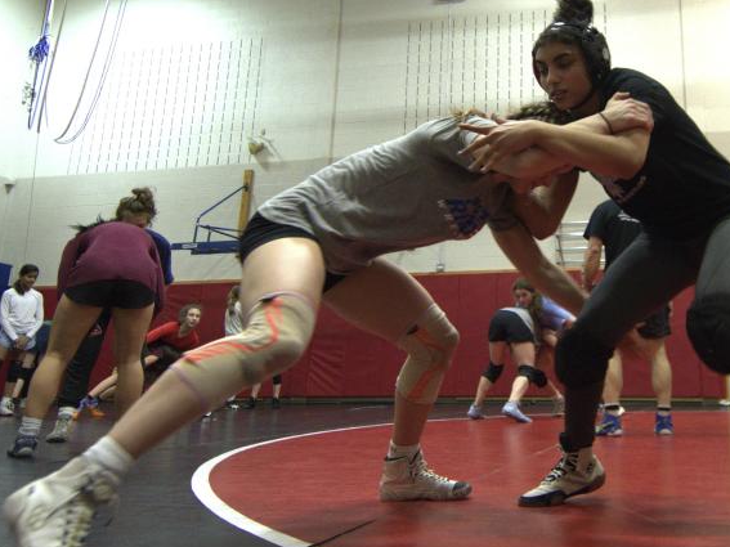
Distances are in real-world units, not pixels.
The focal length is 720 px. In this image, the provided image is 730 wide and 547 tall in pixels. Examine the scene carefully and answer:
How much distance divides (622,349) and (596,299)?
15.2 inches

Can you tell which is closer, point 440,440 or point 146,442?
point 146,442

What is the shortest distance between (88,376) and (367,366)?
21.2 ft

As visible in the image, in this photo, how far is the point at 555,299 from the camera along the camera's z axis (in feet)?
7.71

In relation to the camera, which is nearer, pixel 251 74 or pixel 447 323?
pixel 447 323

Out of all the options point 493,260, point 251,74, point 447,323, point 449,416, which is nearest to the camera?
point 447,323

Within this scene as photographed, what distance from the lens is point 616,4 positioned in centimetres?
1071

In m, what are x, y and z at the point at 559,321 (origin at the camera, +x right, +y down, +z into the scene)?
(1.65, 0.40, 5.98)

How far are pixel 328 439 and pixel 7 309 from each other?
5.63 m

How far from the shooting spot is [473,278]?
10460 millimetres

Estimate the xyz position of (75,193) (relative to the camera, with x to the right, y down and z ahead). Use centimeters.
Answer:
(-504, -143, 1329)

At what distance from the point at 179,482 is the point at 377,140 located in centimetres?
907

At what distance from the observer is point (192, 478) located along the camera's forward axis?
2.92 metres

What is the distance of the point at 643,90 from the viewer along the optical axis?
202cm

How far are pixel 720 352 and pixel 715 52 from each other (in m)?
9.93

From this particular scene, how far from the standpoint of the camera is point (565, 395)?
2.34m

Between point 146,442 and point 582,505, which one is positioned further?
point 582,505

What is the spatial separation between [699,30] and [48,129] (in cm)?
1139

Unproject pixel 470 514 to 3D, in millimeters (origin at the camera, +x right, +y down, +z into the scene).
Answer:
(319, 714, 2172)

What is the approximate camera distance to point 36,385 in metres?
3.68

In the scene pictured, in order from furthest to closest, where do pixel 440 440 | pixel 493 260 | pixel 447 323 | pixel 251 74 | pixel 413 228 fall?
pixel 251 74 → pixel 493 260 → pixel 440 440 → pixel 447 323 → pixel 413 228

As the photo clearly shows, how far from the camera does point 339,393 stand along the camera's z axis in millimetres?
10766

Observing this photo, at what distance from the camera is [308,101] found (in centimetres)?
1228
